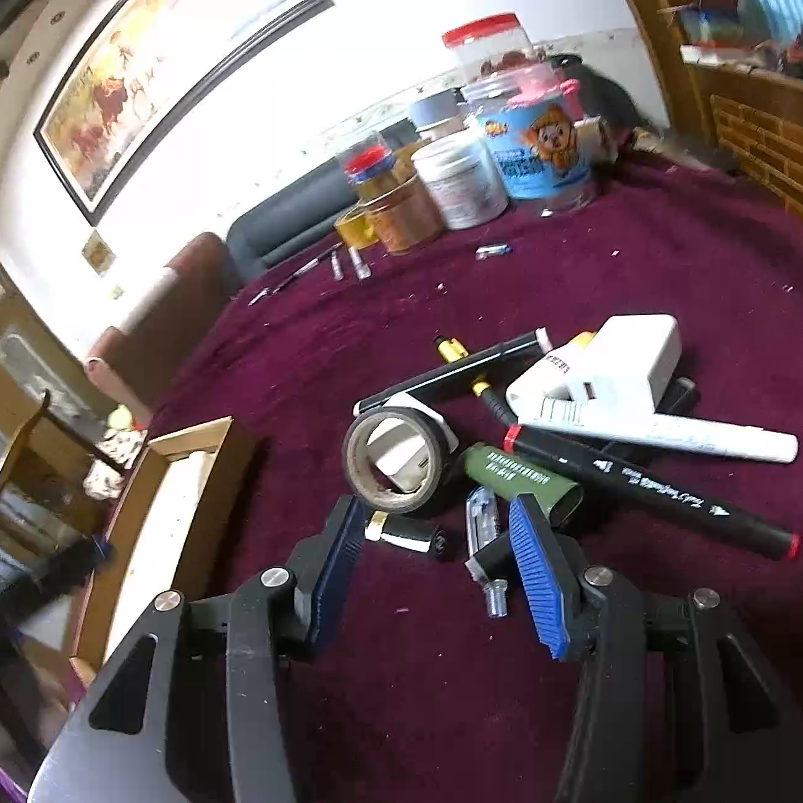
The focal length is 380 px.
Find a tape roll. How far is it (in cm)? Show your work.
Location: (377, 495)
Edge pixels: (396, 407), (396, 512)
Apparent span = 512 − 407 = 105 px
True span ≈ 5.6 cm
Distance = focal length × true span / apparent span = 380 × 5.6 / 105 = 20.3 cm
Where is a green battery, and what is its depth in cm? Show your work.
Location: (490, 467)
Edge pixels: (510, 499), (530, 463)
Apparent span = √((530 − 510)² + (499 − 463)²) = 41 px
True span ≈ 1.8 cm
Distance = focal length × true span / apparent span = 380 × 1.8 / 41 = 16.7 cm
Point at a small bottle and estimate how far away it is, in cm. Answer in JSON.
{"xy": [545, 377], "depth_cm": 19.2}
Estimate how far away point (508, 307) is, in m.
0.285
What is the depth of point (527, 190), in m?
0.340
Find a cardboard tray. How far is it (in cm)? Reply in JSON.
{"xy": [157, 550], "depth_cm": 29.1}
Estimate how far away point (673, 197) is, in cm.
26.5
